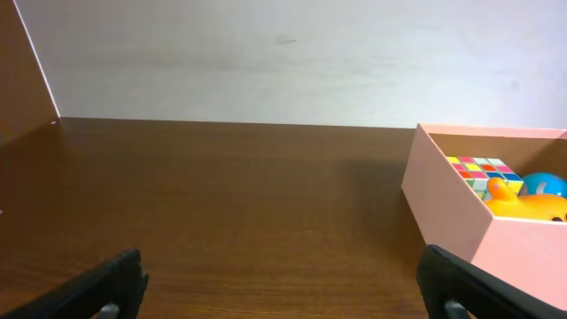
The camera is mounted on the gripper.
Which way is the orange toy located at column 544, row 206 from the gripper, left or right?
right
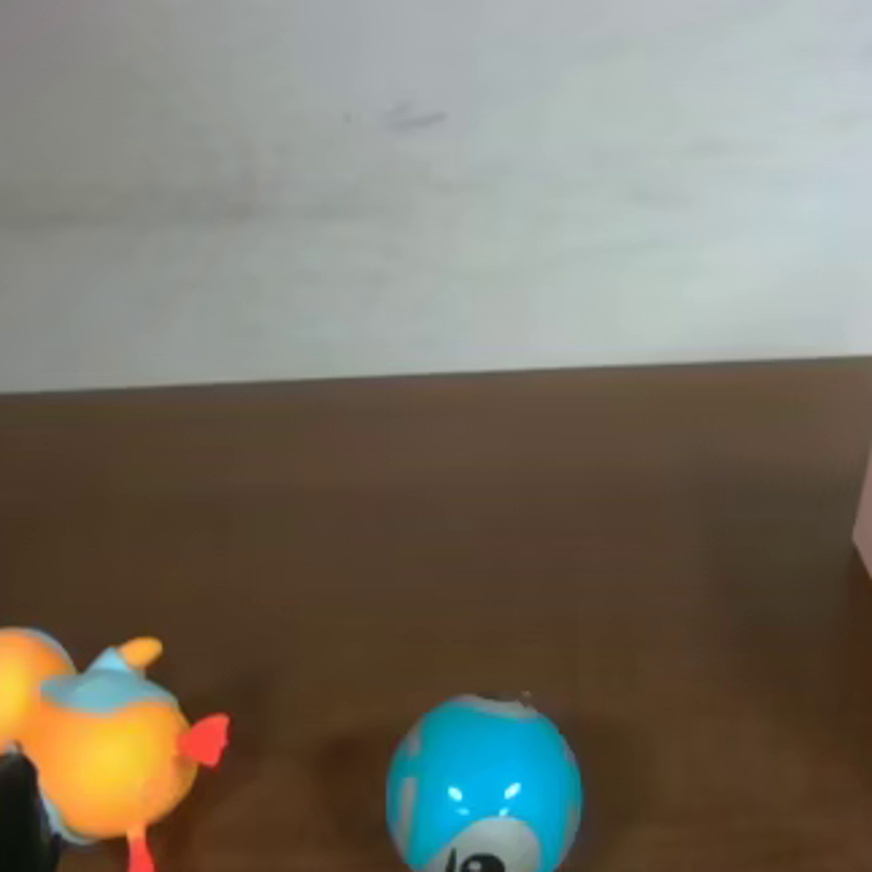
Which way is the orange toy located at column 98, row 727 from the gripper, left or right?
left
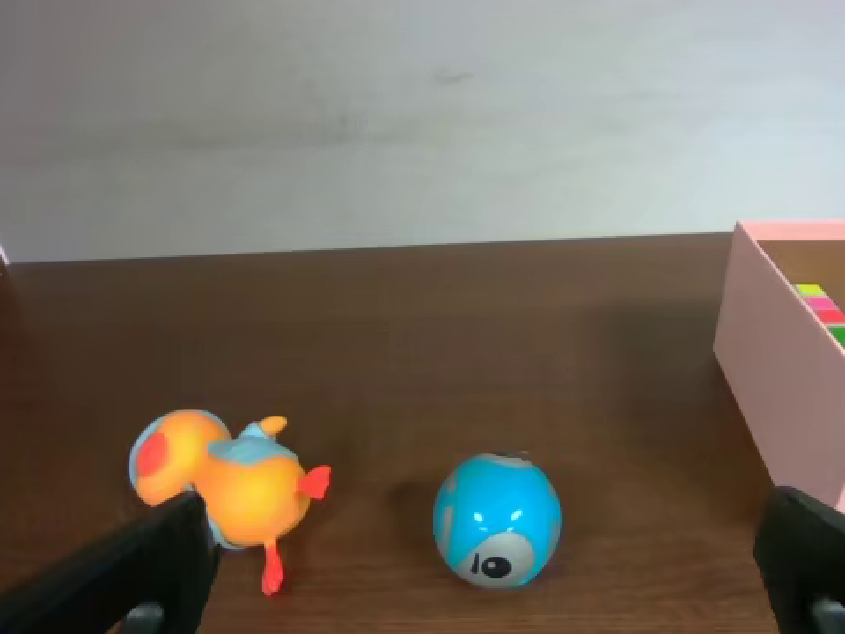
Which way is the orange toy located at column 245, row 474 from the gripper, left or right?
left
